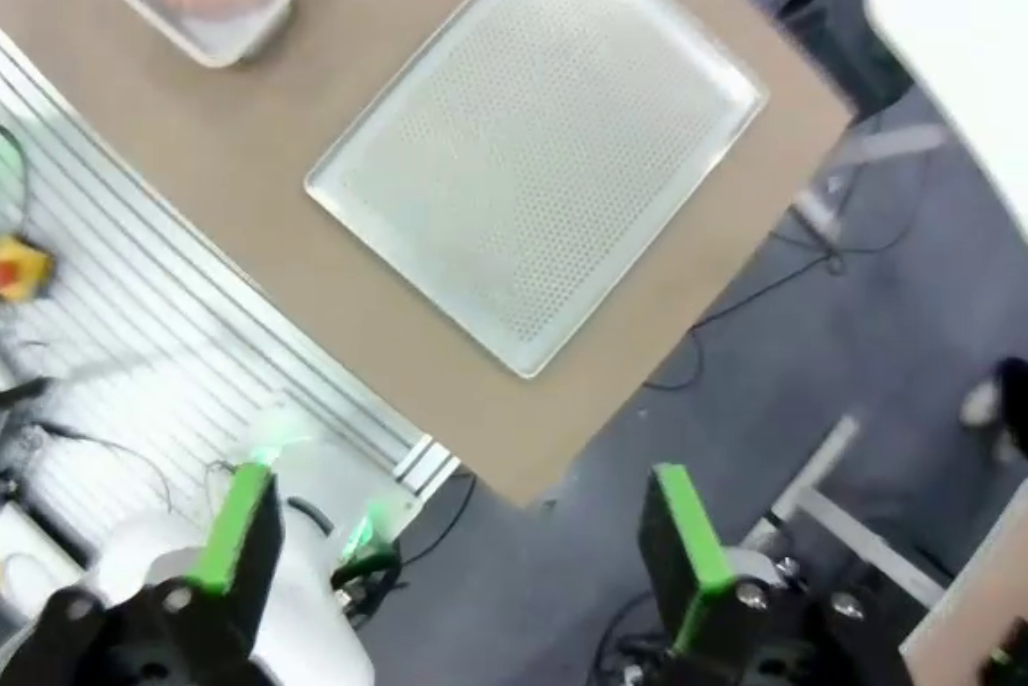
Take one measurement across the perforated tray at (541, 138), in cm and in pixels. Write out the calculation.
True size ~ 30.7 cm
Opposite edges: (429, 43), (654, 239)
Size in the image = sqrt((654 - 429)**2 + (239 - 43)**2) = 298 px
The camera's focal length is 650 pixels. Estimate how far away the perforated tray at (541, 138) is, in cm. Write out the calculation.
Distance = focal length * true size / size in the image = 650 * 30.7 / 298 = 67.0 cm
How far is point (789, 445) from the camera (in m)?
1.59
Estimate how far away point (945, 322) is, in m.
1.56
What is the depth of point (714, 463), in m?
1.59
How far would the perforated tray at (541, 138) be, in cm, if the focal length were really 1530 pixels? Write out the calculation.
Distance = focal length * true size / size in the image = 1530 * 30.7 / 298 = 157.6 cm
